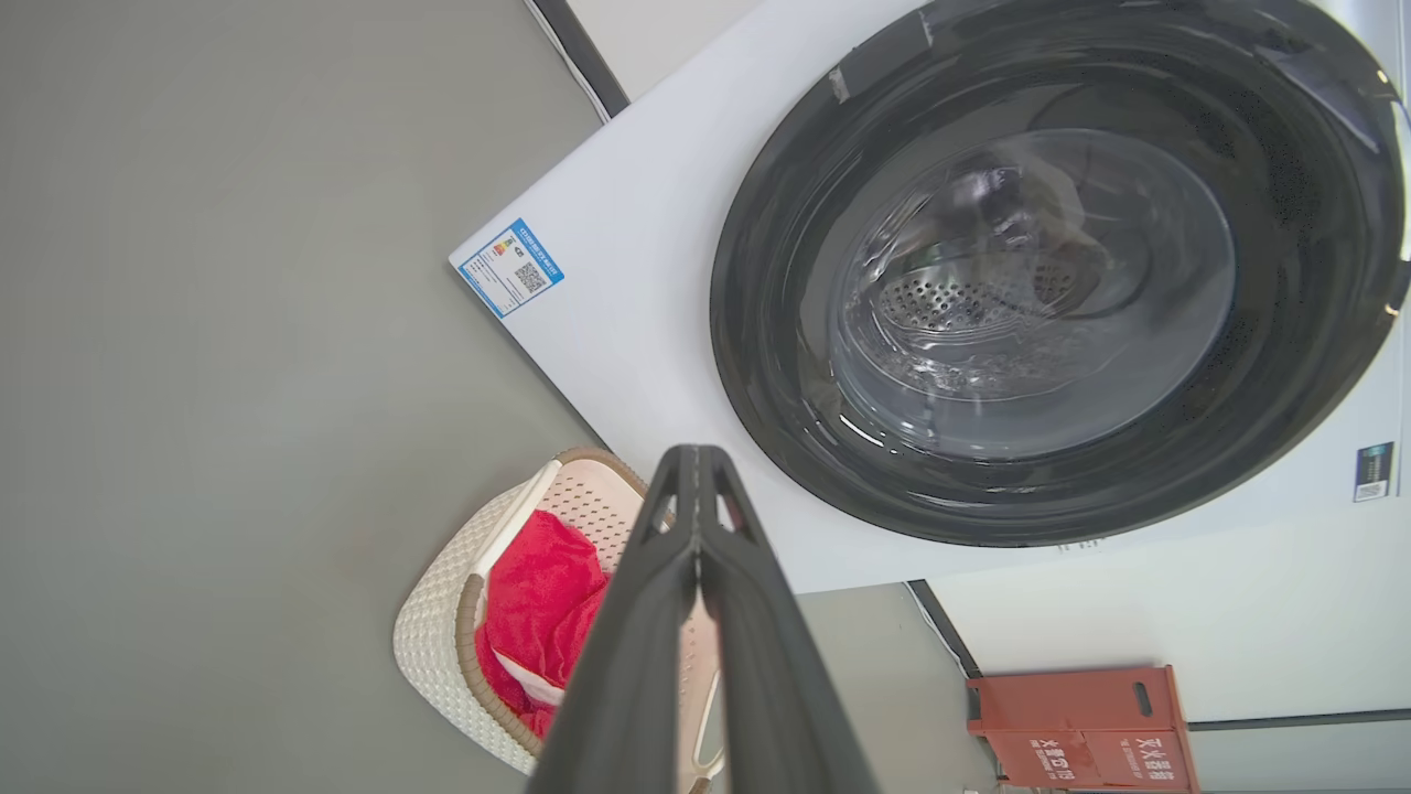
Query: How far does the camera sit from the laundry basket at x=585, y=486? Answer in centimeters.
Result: 51 cm
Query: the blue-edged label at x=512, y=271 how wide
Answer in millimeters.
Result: 64 mm
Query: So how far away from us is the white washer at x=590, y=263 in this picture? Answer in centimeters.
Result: 50 cm
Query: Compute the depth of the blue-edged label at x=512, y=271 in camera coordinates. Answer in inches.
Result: 21 in
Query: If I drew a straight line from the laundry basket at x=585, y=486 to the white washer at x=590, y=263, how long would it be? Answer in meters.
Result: 0.21 m
